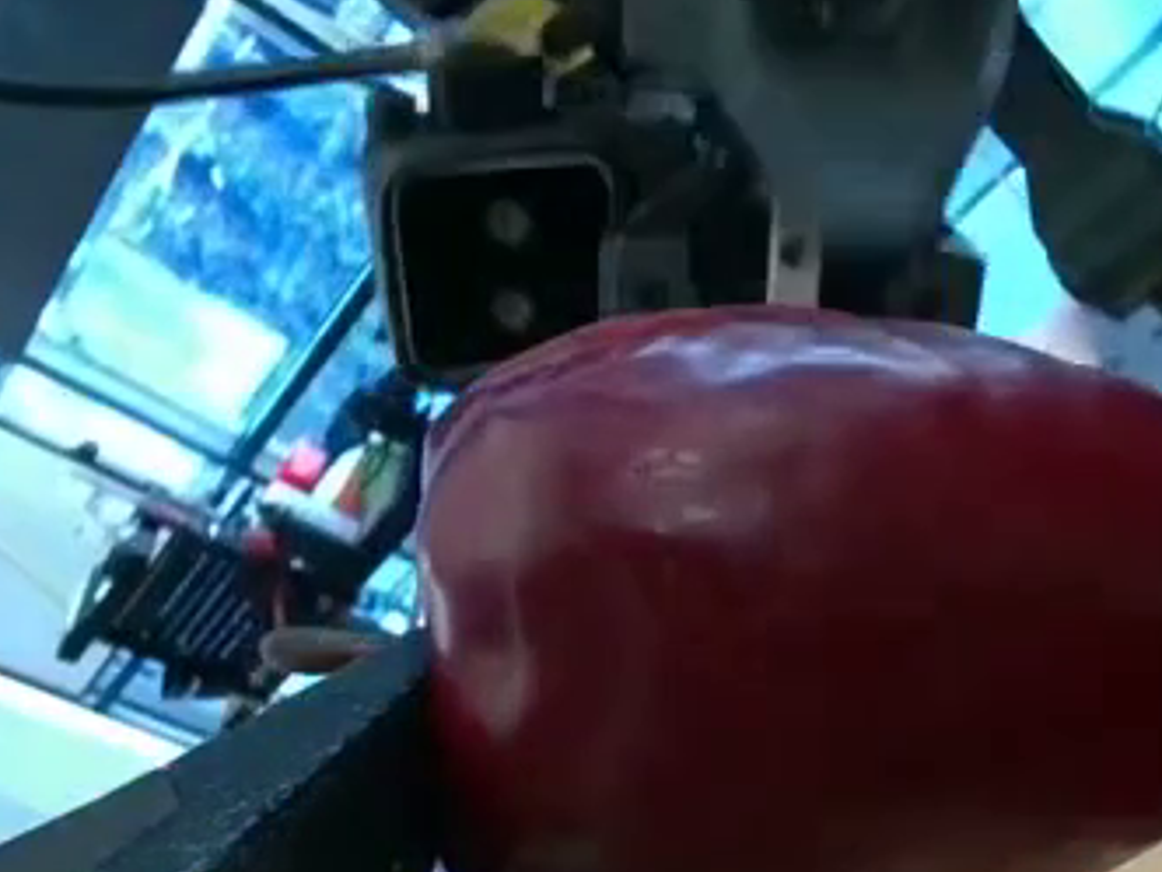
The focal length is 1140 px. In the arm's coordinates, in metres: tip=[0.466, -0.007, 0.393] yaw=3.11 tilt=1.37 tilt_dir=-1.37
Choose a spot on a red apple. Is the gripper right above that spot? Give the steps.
Red apple: pixel (838, 551)
Spot straight below the gripper: (825, 673)
Gap right in the picture ≈ 0.017 m
Gap up in the picture ≈ -0.010 m (measured parallel to the ground, though from here the point appears above the landing spot)
Picture right, in the arm's axes = (cos(yaw), sin(yaw)) = (cos(3.11), sin(3.11)) = (-1.000, 0.032)
Picture up, in the arm's axes = (-sin(yaw), cos(yaw)) = (-0.032, -1.000)
Move = gap right * picture right + gap up * picture up = 0.017 * (-1.000, 0.032) + (-0.010) * (-0.032, -1.000) = (-0.017, 0.011) m
Target = tip + move = (0.466, -0.007) + (-0.017, 0.011) = (0.449, 0.004) m
Length of the move = sqrt((-0.017)^2 + 0.011^2) = 0.02025 m
Lined up (within 0.02 m)? 0.02025 >= 0.02, so no
